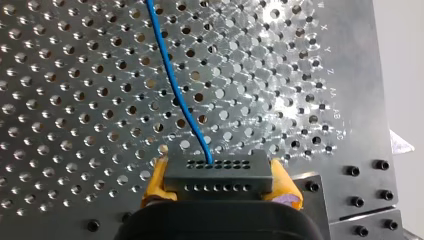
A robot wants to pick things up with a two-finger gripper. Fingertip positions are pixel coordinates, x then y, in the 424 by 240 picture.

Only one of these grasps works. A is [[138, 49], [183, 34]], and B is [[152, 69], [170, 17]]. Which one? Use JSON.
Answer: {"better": "A", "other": "blocked"}

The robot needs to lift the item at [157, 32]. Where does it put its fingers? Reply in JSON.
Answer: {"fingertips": [[134, 50], [187, 36]]}

